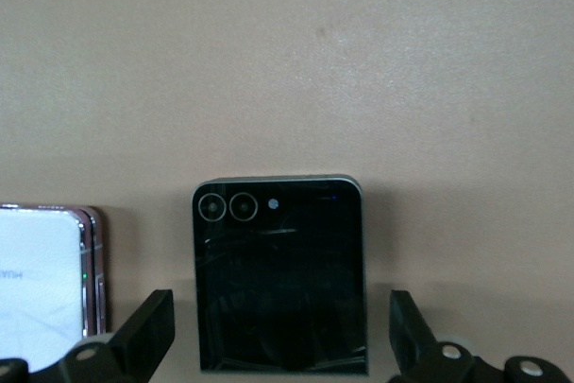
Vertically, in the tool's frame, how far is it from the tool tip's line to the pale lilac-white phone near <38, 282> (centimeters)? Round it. You need 1 cm up.
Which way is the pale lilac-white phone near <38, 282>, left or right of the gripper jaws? Looks like left.
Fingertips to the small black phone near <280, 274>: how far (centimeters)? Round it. 2 cm.
